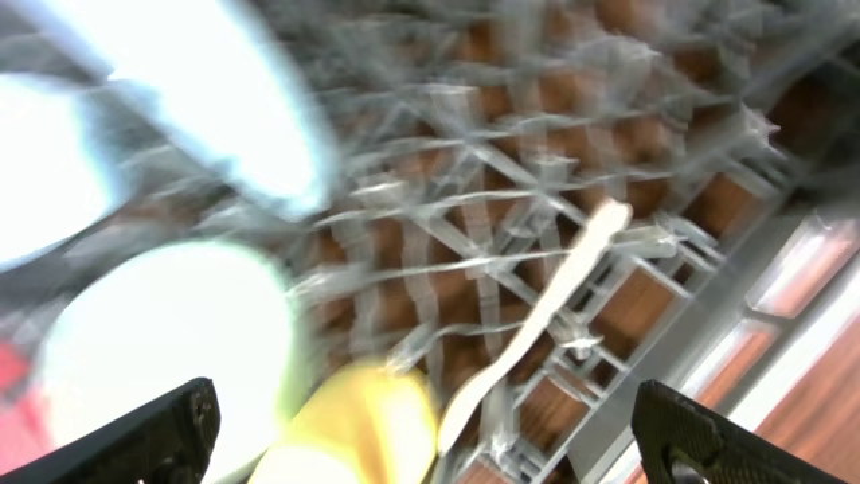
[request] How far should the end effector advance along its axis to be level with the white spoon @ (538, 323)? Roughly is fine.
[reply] 14 cm
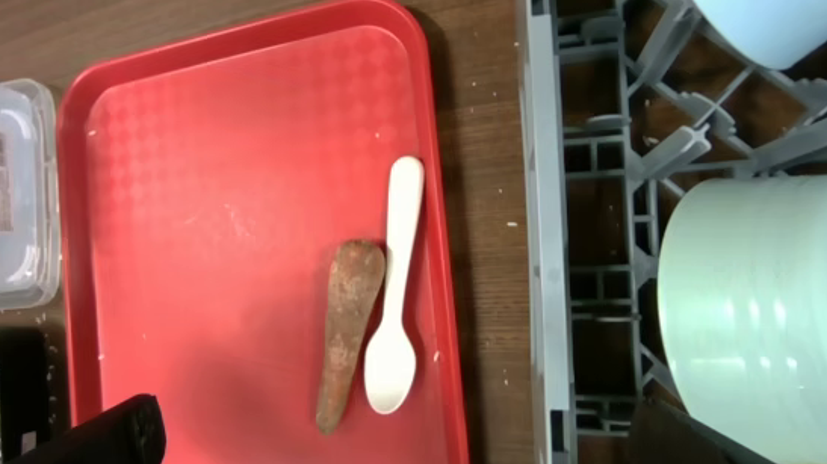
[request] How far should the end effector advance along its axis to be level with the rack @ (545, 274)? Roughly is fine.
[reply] 10 cm
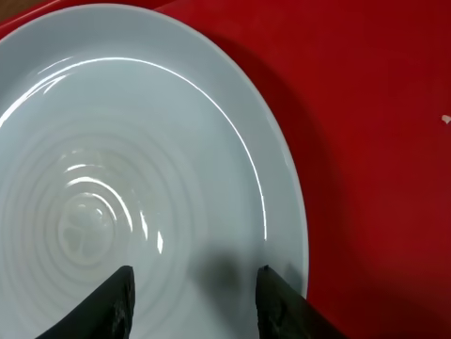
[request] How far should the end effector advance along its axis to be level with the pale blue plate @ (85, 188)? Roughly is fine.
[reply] 5 cm
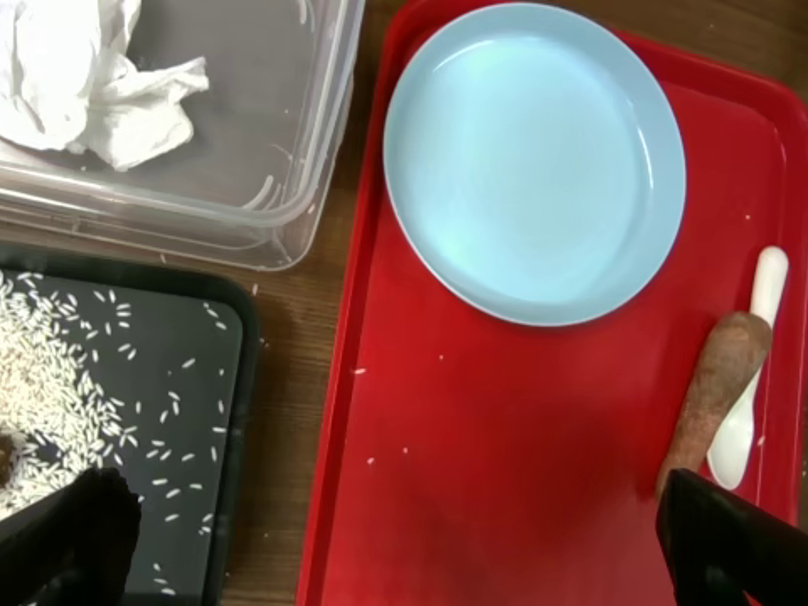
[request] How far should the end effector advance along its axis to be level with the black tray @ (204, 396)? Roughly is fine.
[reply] 16 cm
